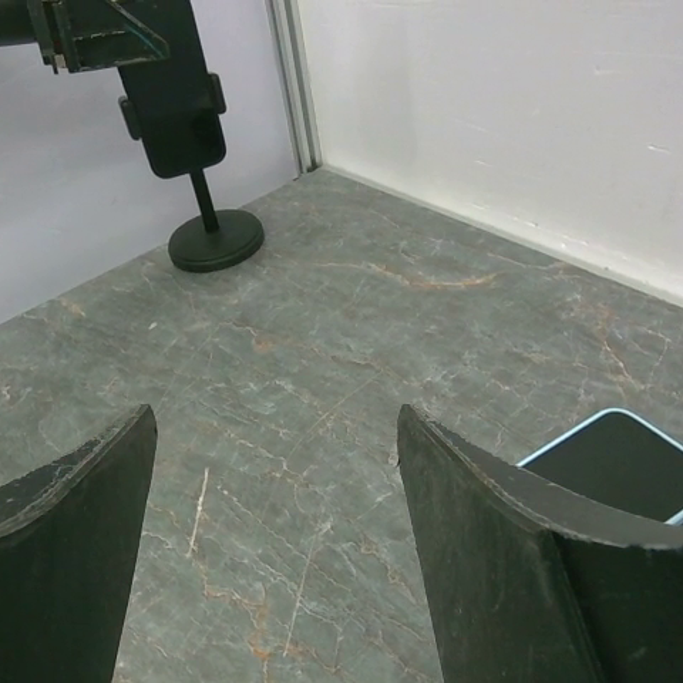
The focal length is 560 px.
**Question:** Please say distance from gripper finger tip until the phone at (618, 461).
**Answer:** 0.278 metres

